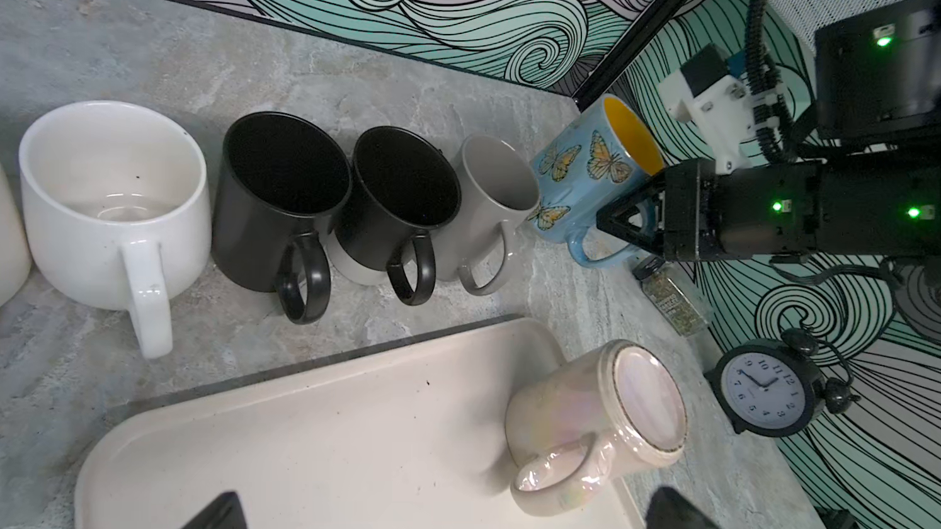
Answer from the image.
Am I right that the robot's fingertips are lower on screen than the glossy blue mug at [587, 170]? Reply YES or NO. YES
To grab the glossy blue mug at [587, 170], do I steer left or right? right
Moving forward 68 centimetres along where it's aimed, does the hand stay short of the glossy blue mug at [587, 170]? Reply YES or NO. NO
